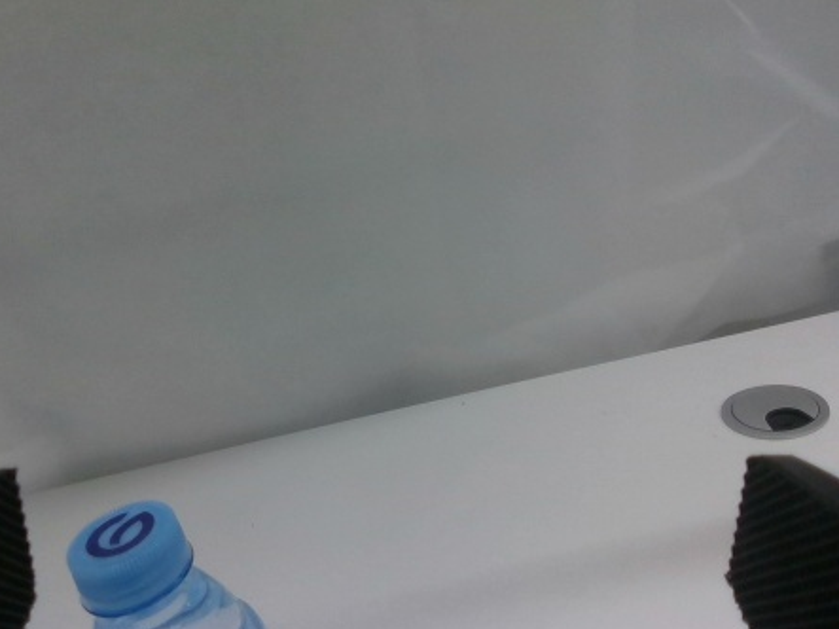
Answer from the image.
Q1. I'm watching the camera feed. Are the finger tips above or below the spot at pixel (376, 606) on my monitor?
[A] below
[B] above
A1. B

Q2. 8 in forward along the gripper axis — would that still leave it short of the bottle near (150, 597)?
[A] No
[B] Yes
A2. A

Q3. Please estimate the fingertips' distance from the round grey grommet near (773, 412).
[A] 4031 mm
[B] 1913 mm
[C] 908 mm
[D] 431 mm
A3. D

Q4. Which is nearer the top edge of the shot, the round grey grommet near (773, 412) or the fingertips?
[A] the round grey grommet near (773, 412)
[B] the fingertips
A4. A

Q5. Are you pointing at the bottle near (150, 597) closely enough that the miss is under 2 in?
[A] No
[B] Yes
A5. A

